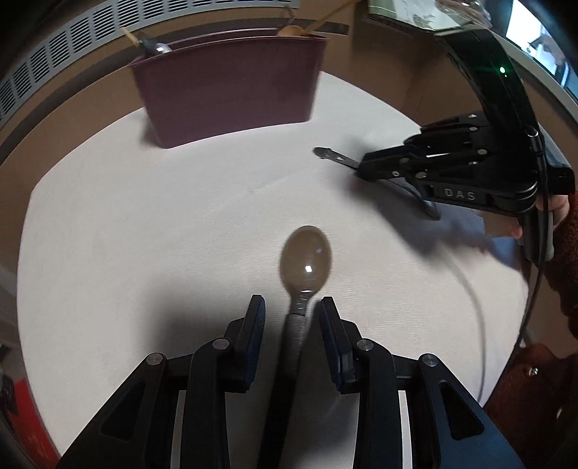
The range from the camera to point column 242, row 88 is 17.1 cm.
Comparing point column 206, row 261 and point column 228, row 342, the more distant object is point column 206, row 261.
Comparing point column 330, row 337 with point column 102, row 287, the nearer to the camera is point column 330, row 337.
The distance between the lens and point column 335, row 101 is 27.4 cm.
Judging by eye, point column 372, row 333 is 12.6 cm from the camera.
The actual distance between point column 330, row 337 and point column 102, row 287 is close to 16.5 cm.
